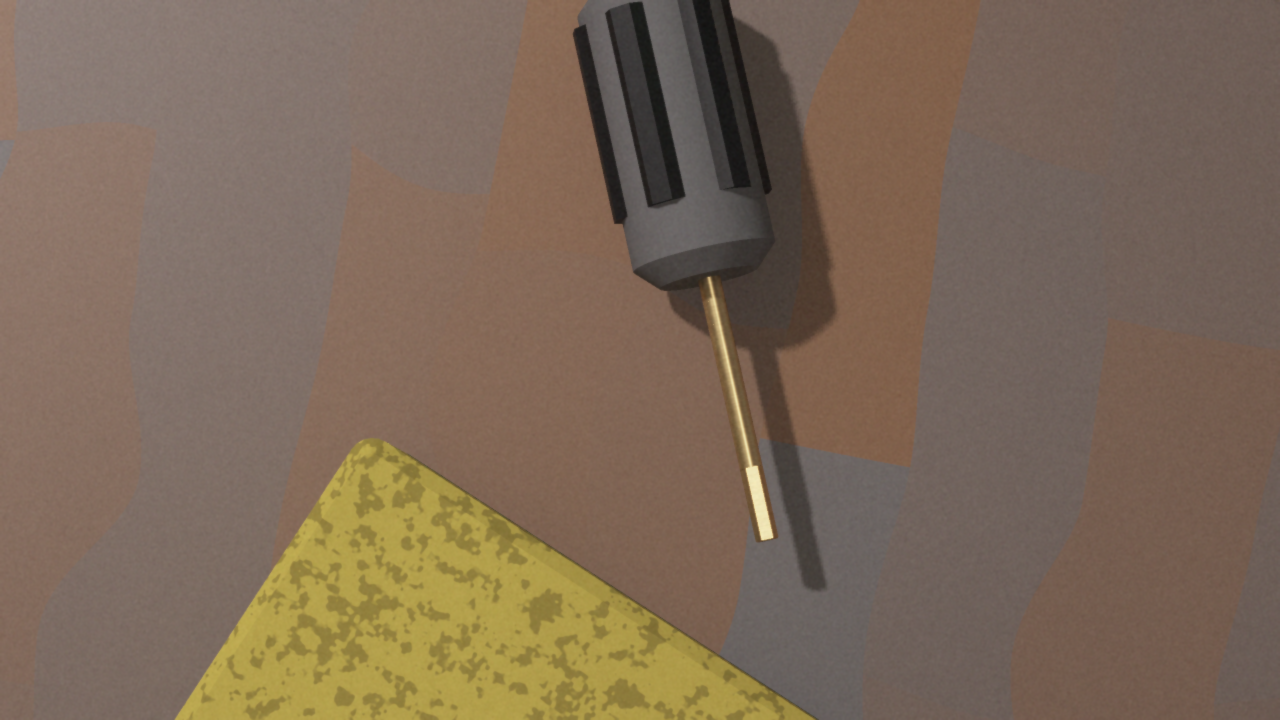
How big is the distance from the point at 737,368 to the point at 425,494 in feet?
0.157

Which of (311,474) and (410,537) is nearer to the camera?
(410,537)

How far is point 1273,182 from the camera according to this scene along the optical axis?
0.347m

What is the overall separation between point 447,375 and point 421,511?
0.037m

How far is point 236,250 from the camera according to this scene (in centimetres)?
34.9

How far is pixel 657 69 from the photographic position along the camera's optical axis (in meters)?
0.329

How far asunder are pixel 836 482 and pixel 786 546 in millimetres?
11

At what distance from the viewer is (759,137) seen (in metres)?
0.338

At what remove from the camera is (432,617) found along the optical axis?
0.312 m

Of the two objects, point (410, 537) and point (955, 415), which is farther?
point (955, 415)

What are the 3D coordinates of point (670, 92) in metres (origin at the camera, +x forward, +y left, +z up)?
(0.329, -0.004, 0.035)

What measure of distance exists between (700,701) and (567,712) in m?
0.017

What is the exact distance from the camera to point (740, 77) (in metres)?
0.338

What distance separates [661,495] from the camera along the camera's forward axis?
0.344 m

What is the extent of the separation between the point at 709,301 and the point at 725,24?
3.8cm

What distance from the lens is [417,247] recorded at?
1.142 feet

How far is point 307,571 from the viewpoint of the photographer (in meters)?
0.312

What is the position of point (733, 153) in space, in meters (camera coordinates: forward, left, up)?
(0.329, -0.012, 0.027)

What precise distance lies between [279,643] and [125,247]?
69mm

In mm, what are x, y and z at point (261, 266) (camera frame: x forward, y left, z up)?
(348, 53, 13)
